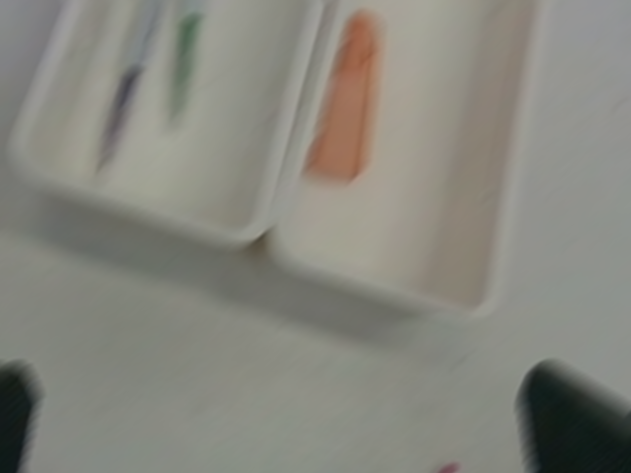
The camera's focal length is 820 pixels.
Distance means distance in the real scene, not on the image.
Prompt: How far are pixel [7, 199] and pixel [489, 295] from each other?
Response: 205 mm

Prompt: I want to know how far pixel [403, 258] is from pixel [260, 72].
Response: 111 mm

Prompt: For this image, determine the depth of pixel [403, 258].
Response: 387 mm

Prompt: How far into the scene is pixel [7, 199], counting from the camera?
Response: 347 mm

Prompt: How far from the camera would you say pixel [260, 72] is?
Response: 393 mm

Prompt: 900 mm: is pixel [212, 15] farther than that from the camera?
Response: No

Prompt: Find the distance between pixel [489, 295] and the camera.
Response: 329 mm

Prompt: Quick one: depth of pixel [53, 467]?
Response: 324 mm

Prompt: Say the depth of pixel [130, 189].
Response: 360 mm

